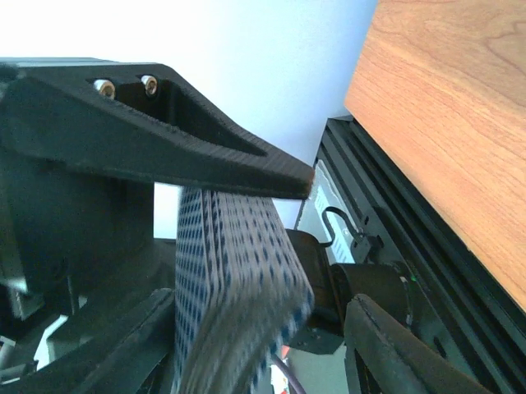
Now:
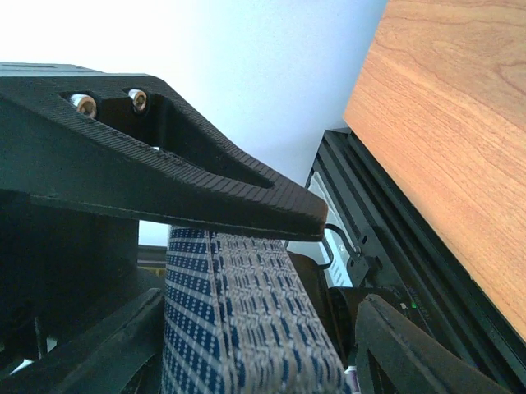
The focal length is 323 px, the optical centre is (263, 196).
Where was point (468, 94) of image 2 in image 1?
[460, 69]
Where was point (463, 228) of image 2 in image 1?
[457, 199]
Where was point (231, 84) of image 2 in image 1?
[233, 77]
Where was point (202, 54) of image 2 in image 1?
[204, 48]
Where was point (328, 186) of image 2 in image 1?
[331, 173]
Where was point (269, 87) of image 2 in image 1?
[270, 78]
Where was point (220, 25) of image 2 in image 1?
[221, 19]
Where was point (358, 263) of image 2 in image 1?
[361, 243]
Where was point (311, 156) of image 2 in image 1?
[316, 144]
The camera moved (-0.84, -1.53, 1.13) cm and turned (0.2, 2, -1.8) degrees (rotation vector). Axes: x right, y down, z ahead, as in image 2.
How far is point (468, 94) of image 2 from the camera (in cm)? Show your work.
Same point in image 1: (460, 69)
Lens distortion: small
Without the rotation = (460, 69) rotated by (-0.2, -2, 1.8) degrees = (448, 79)
Parallax in x = 448 - 468 = -20 px
Pixels from centre = 448 - 263 = 185 px
Depth = (focal length · move right - pixels from centre · move ahead) / parallax = (323 · (-0.84) - 185 · 1.13) / (-20) = (-271.32 - 209.05) / (-20) = -480.37 / (-20) = 24.0 cm
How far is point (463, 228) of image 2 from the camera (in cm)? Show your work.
Same point in image 1: (457, 199)
Lens distortion: small
Without the rotation = (457, 199) rotated by (-0.2, -2, 1.8) degrees = (442, 206)
Parallax in y = 206 - 228 = -22 px
Pixels from centre = 206 - 196 = 10 px
Depth = (focal length · move down - pixels from centre · move ahead) / parallax = (323 · (-1.53) - 10 · 1.13) / (-22) = (-494.19 - 11.3) / (-22) = -505.49 / (-22) = 23.0 cm
